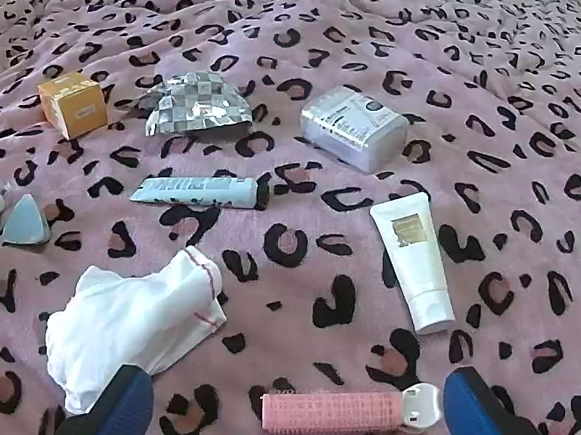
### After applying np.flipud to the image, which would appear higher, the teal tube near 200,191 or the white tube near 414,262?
The white tube

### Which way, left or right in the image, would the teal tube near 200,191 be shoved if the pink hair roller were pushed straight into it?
Left

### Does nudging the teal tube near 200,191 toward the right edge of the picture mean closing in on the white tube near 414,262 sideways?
Yes

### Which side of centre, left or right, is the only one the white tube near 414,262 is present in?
Right

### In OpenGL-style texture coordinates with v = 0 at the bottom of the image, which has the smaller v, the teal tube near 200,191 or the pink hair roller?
The pink hair roller

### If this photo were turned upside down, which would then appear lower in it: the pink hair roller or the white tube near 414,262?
The white tube

